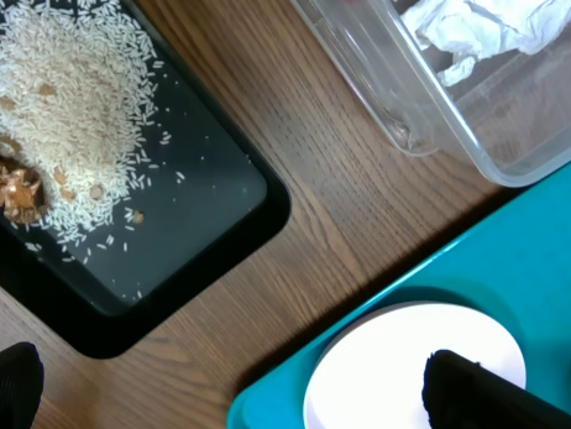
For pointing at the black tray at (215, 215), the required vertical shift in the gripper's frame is down.
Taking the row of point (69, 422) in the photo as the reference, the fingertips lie above it.
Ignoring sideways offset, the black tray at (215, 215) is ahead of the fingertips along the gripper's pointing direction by 19.7 centimeters.
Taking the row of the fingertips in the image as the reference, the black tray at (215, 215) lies above it.
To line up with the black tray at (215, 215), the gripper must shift left.
